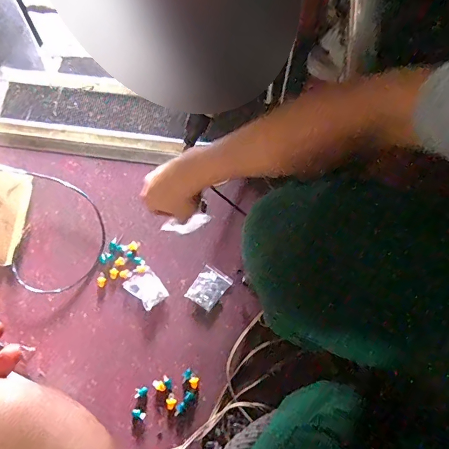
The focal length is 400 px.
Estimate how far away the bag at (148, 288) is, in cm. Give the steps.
Edges: (133, 274), (156, 305)
Real size ≈ 7.1 cm
Size in the image = sqrt((156 - 133)^2 + (305 - 274)^2) = 39 px
Depth = focal length * real size / size in the image = 400 * 7.1 / 39 = 72.8 cm
